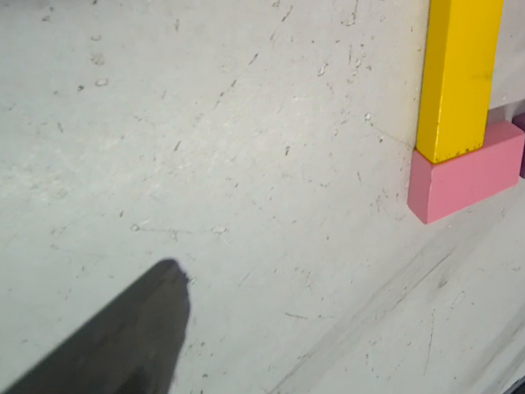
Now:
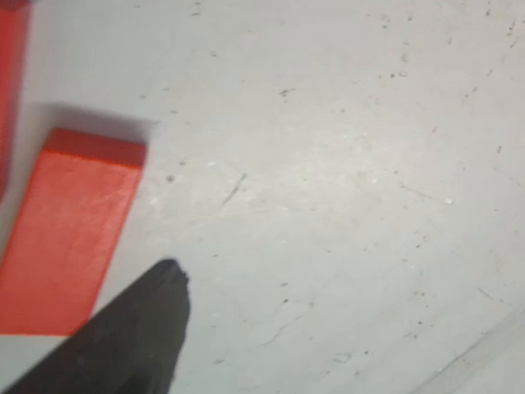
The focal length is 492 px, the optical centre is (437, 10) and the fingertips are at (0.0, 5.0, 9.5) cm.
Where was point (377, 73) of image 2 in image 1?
[50, 89]
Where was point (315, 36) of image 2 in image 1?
out of view
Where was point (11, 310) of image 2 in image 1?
out of view
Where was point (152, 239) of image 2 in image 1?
out of view
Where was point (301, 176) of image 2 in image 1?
out of view
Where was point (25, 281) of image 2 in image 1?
out of view
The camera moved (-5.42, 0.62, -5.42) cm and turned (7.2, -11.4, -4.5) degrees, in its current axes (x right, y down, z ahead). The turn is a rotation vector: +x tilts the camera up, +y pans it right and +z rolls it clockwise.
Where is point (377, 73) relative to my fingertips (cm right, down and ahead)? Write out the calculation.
In image 1: (50, 89)
Lens distortion: small
With the camera's turn undone = (50, 89) rotated by (-7.2, 11.4, 4.5) degrees = (176, 116)
Disparity in x = 176 - 377 = -201 px
Pixels from centre = 176 - 437 = -261 px
Depth = (focal length · move right - pixels from centre · move ahead) / disparity = (492 · (-5.42) - (-261) · (-5.42)) / (-201) = (-2666.64 - 1414.62) / (-201) = -4081.26 / (-201) = 20.3 cm
Right of the camera ≈ -2.5 cm
Down from the camera ≈ 2.4 cm
Offset = (right, down, depth) - fingertips = (-2.5, 2.4, 20.3) - (0.0, 5.0, 9.5) = (-2.5, -2.6, 10.8) cm
Would the fingertips close on that exact spot? no
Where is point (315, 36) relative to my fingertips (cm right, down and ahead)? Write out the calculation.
In image 1: out of view, so can't triangulate
Depth ≈ 18.9 cm
Right of the camera = (x - centre x) · depth / focal length = (315 - 437) · 18.9 / 492 = -4.7 cm
Down from the camera = (y - centre y) · depth / focal length = (36 - 10) · 18.9 / 492 = 1.0 cm
Offset = (right, down, depth) - fingertips = (-4.7, 1.0, 18.9) - (0.0, 5.0, 9.5) = (-4.7, -4.0, 9.4) cm
Would the fingertips close on that exact spot? no
